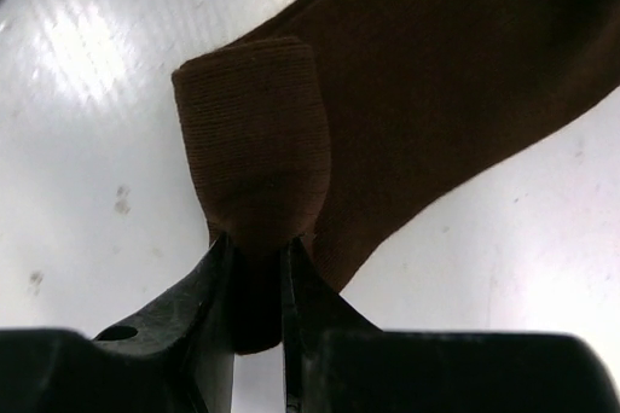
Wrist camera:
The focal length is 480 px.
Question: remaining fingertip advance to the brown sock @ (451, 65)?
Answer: 4.8 centimetres

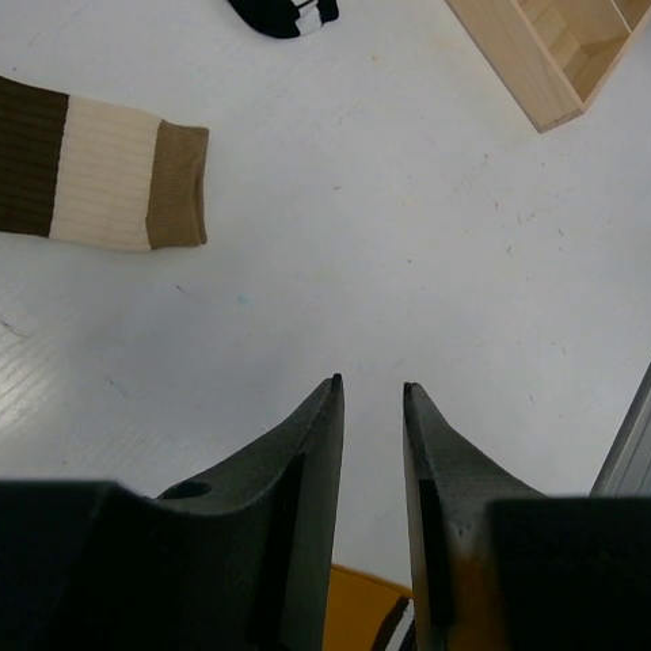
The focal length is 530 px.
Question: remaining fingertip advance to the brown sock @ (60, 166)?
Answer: 15.7 centimetres

